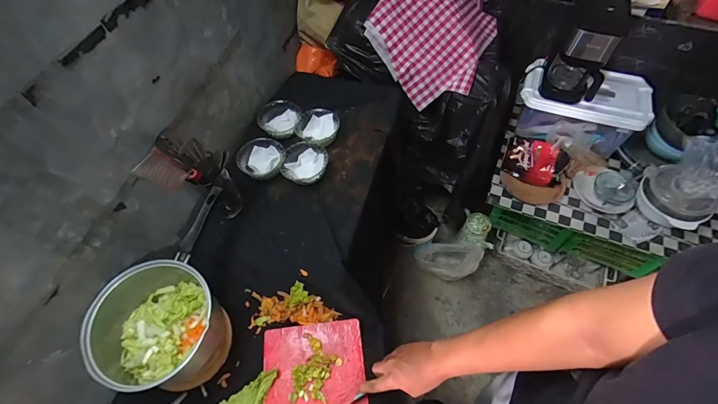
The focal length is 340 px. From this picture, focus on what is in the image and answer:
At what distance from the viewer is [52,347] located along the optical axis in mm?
497

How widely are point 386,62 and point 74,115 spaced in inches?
26.75

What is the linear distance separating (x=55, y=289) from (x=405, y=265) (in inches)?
46.14

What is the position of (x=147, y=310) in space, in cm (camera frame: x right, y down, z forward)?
(-38.1, 19.5, 60.6)

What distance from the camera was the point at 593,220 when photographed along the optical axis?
111.6 cm

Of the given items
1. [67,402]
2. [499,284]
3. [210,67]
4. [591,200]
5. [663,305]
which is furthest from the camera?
[499,284]

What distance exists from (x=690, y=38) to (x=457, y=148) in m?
0.777

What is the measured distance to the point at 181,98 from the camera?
65.4cm

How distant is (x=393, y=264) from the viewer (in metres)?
1.450

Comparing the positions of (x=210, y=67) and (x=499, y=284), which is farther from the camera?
(x=499, y=284)

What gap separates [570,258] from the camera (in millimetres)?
1364

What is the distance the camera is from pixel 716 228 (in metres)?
1.068

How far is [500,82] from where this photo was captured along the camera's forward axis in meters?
0.986

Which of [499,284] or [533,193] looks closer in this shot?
[533,193]

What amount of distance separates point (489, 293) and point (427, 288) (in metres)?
0.251

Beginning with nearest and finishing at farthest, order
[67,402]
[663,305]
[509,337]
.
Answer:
[663,305]
[509,337]
[67,402]

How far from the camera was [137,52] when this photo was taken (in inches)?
21.06

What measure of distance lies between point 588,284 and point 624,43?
2.977ft

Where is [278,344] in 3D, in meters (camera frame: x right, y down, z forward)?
(-0.153, 0.272, 0.643)

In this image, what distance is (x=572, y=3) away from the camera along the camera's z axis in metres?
1.054

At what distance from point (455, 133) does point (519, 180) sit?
339 millimetres

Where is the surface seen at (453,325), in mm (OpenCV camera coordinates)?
(382, 501, 1369)

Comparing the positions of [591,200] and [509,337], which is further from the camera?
[591,200]
